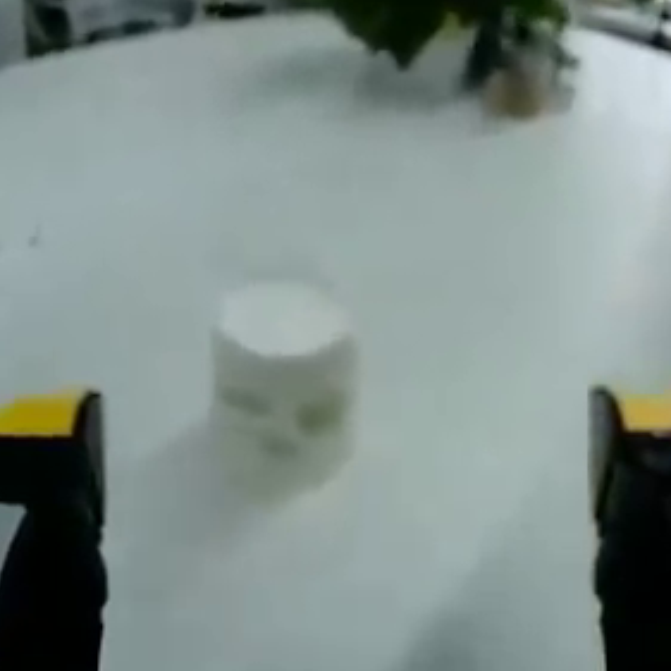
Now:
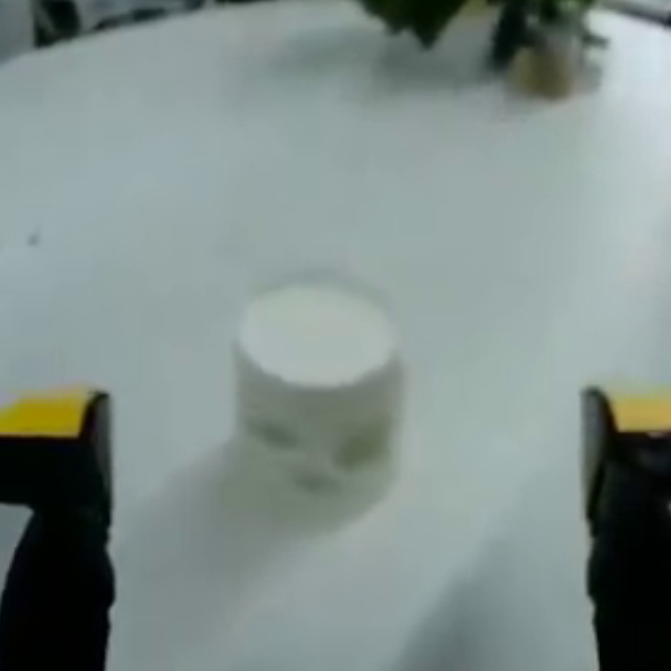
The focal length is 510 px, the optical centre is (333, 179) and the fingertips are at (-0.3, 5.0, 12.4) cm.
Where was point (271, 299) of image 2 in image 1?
[249, 299]
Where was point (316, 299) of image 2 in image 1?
[293, 301]
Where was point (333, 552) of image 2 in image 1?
[309, 536]
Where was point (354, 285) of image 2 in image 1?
[332, 293]
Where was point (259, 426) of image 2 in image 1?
[241, 420]
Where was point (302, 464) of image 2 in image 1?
[283, 457]
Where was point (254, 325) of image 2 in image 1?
[233, 322]
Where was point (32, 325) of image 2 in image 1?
[30, 323]
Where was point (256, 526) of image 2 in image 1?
[240, 512]
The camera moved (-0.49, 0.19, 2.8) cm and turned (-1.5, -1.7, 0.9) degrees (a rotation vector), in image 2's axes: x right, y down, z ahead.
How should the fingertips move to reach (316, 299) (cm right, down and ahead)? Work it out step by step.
Match in image 1: (293, 301)
Lens distortion: small
With the camera's turn undone = (293, 301) rotated by (1.5, 1.7, -0.9) degrees = (310, 287)
Shift in y = 287 - 299 = -12 px
Pixels from centre = 287 - 179 = 108 px
Depth = (focal length * move down - pixels from centre * move ahead) / shift = (510 * 0.19 - 108 * 2.8) / (-12) = (96.9 - 302.4) / (-12) = -205.5 / (-12) = 17.1 cm
Right of the camera = (x - centre x) * depth / focal length = (316 - 333) * 17.1 / 510 = -0.6 cm
Down from the camera = (y - centre y) * depth / focal length = (299 - 179) * 17.1 / 510 = 4.0 cm
Offset = (right, down, depth) - fingertips = (-0.6, 4.0, 17.1) - (-0.3, 5.0, 12.4) = (-0.3, -1.0, 4.7) cm
Between the fingers? no
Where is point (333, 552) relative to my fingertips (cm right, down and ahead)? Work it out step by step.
Match in image 1: (309, 536)
Lens distortion: too large to triangulate
Depth by eye: about 15.4 cm
Right of the camera: about 0.0 cm
Down from the camera: about 14.1 cm
Offset = (right, down, depth) - fingertips = (0.0, 14.1, 15.4) - (-0.3, 5.0, 12.4) = (0.3, 9.1, 3.0) cm
Between the fingers? no
